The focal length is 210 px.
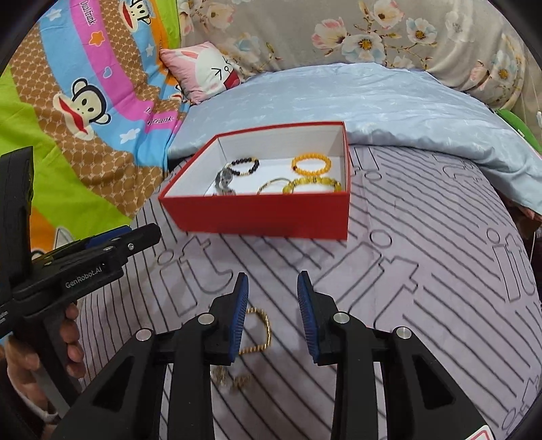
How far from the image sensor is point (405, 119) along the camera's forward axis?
1.072ft

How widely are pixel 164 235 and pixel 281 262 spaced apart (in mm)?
185

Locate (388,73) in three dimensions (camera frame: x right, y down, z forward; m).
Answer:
(0.523, -0.696, 0.644)

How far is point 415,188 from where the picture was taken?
241mm

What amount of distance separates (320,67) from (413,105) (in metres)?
0.62

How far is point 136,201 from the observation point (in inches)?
16.86

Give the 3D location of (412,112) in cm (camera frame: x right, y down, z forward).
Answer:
(32.5, -26.7, 35.2)

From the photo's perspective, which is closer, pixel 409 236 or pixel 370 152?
pixel 409 236

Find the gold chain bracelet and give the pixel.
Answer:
(261,334)

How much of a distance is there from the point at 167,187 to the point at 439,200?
0.37 m

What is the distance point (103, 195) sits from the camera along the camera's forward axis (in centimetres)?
35.2

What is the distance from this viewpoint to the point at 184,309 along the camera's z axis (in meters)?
0.20

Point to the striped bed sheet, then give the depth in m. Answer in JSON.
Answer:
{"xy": [423, 287], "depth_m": 0.157}

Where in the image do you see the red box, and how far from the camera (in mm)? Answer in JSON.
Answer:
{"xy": [267, 214], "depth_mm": 211}

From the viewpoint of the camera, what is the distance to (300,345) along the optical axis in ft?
0.51

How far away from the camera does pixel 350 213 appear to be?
0.787 ft

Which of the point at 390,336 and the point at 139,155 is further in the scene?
the point at 139,155

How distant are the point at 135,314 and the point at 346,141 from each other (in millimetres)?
341

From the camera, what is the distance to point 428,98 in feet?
1.46

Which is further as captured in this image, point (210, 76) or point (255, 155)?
point (210, 76)
